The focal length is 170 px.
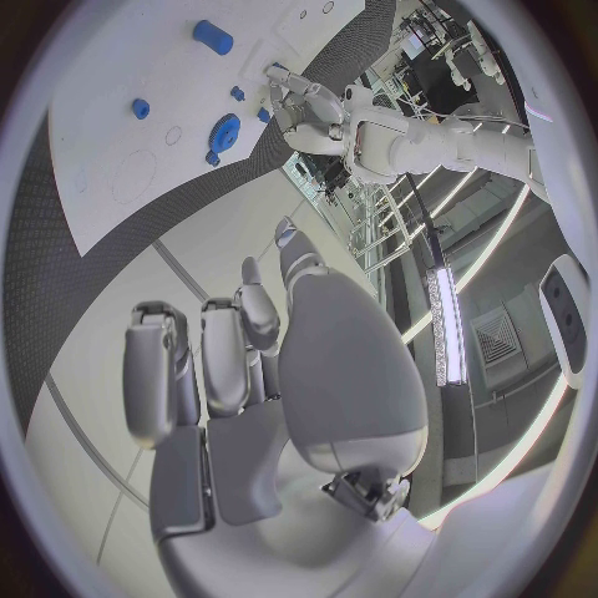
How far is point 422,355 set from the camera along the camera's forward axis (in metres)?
1.923

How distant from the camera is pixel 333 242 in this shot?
1.343 metres

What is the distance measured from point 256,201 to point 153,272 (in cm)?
75.9

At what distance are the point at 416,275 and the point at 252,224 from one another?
2.923 m

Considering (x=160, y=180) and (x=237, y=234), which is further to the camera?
(x=237, y=234)

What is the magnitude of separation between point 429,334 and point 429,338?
45 millimetres

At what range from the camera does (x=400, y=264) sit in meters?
2.892

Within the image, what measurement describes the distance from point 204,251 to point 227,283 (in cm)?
20.4

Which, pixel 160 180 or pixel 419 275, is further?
pixel 419 275

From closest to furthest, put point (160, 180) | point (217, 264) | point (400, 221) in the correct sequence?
point (160, 180)
point (217, 264)
point (400, 221)

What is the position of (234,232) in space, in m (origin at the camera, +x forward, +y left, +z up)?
(1.009, 0.372, 0.342)

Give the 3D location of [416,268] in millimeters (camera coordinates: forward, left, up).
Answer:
(2601, -2282, 453)

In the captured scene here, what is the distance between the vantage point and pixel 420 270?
252.7cm

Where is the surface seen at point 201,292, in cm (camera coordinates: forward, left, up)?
(83.4, 49.7, 3.0)

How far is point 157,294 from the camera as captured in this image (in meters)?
0.671

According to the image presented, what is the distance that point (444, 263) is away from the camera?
0.524 meters

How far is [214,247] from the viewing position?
36.04 inches

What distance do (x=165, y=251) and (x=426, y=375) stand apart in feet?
9.382

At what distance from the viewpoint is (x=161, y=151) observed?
14.5cm

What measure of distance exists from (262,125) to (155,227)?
293 millimetres

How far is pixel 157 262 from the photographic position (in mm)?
683

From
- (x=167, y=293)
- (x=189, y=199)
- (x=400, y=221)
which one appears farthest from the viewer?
(x=400, y=221)

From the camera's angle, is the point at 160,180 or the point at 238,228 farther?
the point at 238,228
